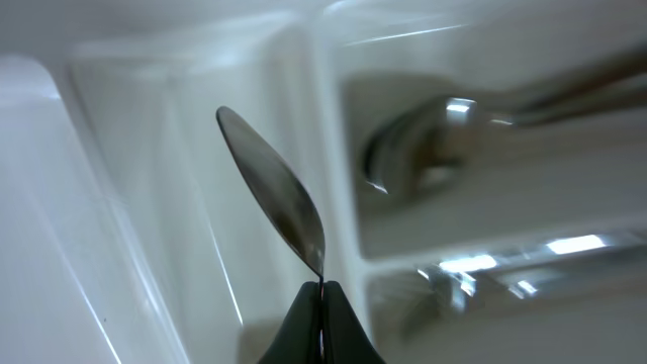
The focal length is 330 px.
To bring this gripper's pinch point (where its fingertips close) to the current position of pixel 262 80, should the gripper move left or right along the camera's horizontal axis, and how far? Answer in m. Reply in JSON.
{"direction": "left", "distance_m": 0.027}

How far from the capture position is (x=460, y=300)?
0.201 meters

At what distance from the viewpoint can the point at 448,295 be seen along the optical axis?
0.199 meters

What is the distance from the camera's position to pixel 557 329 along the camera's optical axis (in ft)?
0.704

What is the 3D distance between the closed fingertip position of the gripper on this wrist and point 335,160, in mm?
84

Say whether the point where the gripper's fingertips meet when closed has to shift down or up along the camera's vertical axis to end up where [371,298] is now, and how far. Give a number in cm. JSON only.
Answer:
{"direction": "down", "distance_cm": 3.5}

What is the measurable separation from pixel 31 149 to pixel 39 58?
0.042m

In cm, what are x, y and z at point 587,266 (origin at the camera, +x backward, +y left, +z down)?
(-19.8, -16.0, 5.1)

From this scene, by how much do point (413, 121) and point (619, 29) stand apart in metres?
0.103

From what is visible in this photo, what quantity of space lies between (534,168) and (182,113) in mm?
180

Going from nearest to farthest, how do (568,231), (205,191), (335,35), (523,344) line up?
(335,35)
(205,191)
(568,231)
(523,344)

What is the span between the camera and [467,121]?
0.162 metres

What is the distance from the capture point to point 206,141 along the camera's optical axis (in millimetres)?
157

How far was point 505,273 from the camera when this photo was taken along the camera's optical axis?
196 mm

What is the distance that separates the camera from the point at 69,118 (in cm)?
14.8

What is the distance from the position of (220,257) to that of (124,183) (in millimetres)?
61

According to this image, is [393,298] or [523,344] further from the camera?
[523,344]

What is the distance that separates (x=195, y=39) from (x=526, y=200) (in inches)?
7.33

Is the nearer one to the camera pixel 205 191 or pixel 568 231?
pixel 205 191

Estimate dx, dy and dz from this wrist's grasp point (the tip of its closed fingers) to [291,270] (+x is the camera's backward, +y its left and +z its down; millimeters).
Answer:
(-90, 18, 16)

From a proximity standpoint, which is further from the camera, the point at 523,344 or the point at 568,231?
the point at 523,344

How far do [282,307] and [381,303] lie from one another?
59 mm

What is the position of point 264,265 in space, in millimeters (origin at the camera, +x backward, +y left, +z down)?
(-184, 34, 46)

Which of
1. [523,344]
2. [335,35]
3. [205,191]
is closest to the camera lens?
[335,35]

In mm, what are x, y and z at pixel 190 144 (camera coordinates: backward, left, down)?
(-157, 64, -19)

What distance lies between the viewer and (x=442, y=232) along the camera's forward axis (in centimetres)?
18.4

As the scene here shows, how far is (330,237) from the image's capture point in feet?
0.586
